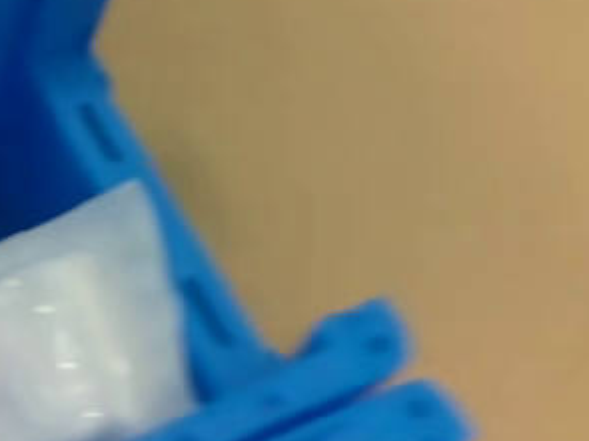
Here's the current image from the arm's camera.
**Question:** what is distance of pixel (x=152, y=180) to the camera
Report lengths in centimeters. Round it.
**Answer:** About 32 centimetres.

**Question:** Depth check: which is nearer the camera, pixel (x=294, y=144) or pixel (x=24, y=298)?
**Answer:** Pixel (x=24, y=298).

**Question:** Pixel (x=294, y=144) and pixel (x=24, y=298): distance? Report lengths in centimeters. Round it.
**Answer:** About 13 centimetres.

**Question:** Straight-line distance, pixel (x=26, y=216) to pixel (x=320, y=180)? Report lengths in centimeters. Round it.
**Answer:** About 10 centimetres.

**Question:** So how far away from us is pixel (x=26, y=216) in this picture? Report lengths in centimeters. Round it.
**Answer:** About 36 centimetres.

**Question:** I need the depth offset of pixel (x=320, y=180) relative to pixel (x=326, y=342), please. Report lengths in centimeters. Round it.
**Answer:** About 14 centimetres.

**Question:** What is the depth value of pixel (x=492, y=188)? Report lengths in centimeters. Round it.
**Answer:** About 41 centimetres.

**Question:** dist pixel (x=152, y=180) to pixel (x=326, y=342)? Report lengths in centimeters. Round it.
**Answer:** About 8 centimetres.

